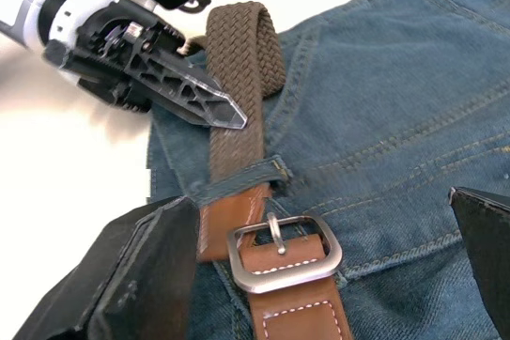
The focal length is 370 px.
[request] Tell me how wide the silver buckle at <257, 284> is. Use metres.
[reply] ~0.040 metres
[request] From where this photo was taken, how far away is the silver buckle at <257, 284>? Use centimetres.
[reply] ~12.7 centimetres
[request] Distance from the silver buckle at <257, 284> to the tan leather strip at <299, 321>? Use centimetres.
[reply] ~1.9 centimetres
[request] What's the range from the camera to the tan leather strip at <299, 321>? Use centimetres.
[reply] ~12.3 centimetres
